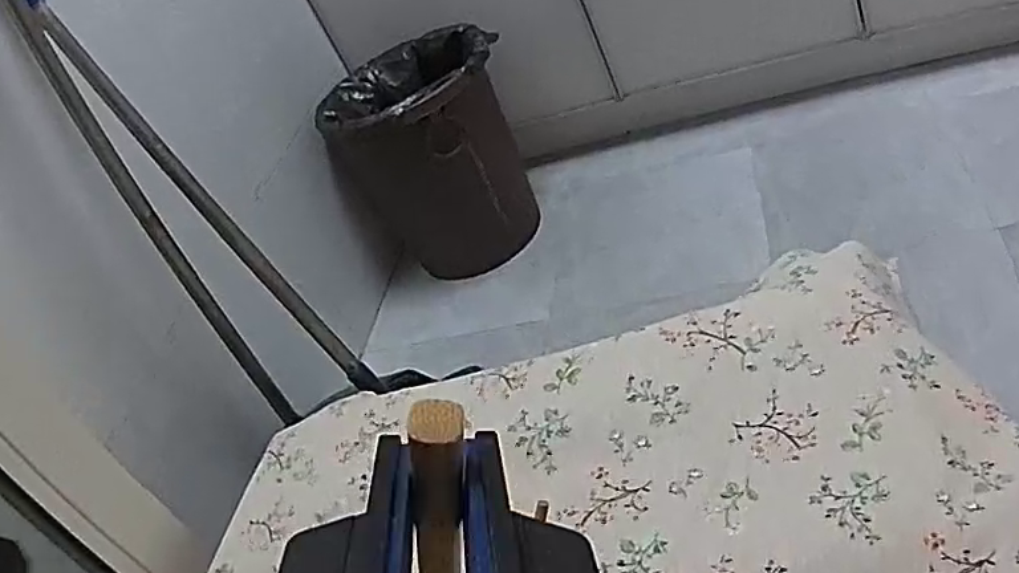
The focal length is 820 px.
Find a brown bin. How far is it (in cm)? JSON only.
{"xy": [419, 130], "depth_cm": 107.7}
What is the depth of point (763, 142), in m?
1.166
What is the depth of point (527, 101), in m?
1.307
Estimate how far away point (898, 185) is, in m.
0.970
